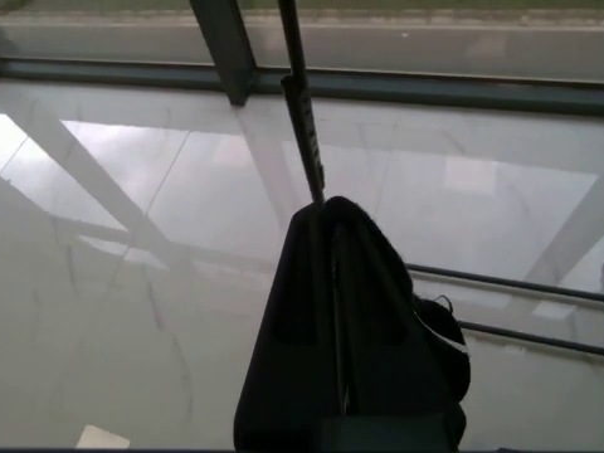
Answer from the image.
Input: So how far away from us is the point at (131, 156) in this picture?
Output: 64.7 in
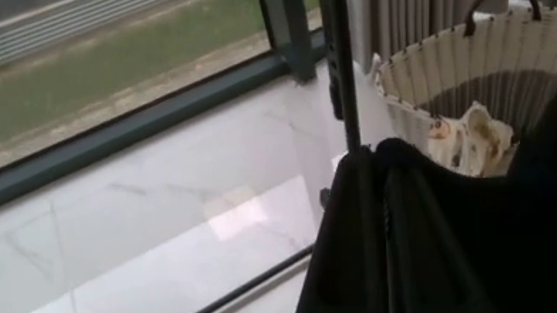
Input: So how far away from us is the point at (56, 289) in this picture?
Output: 48.7 in
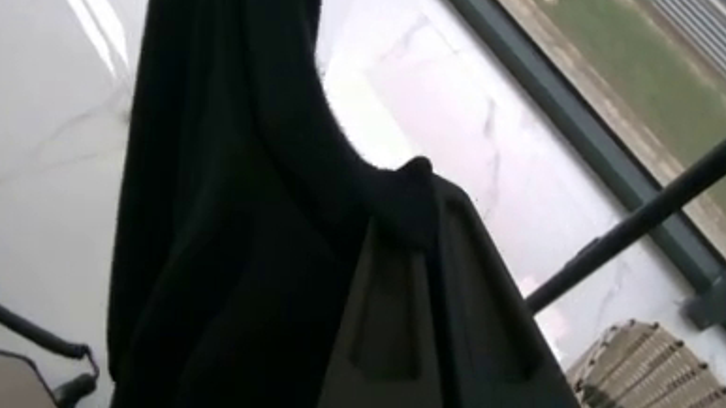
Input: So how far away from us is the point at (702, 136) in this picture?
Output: 53.5 in
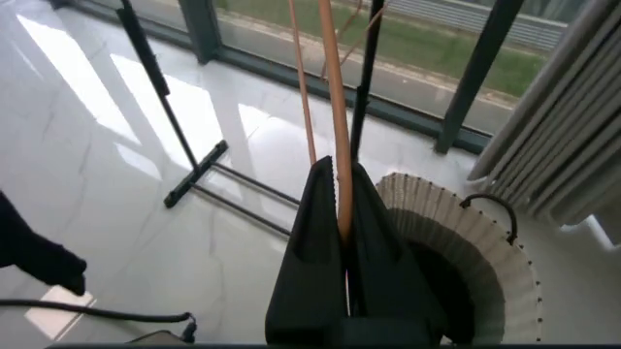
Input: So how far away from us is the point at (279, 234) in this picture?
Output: 51.3 in
